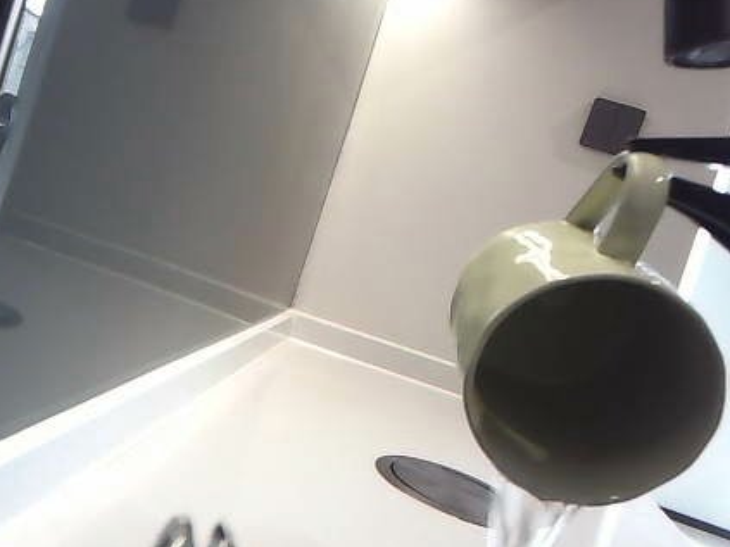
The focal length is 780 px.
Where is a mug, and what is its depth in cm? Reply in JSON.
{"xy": [594, 390], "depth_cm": 33.5}
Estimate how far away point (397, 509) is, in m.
0.729
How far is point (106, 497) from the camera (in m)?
0.573
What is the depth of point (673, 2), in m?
0.169
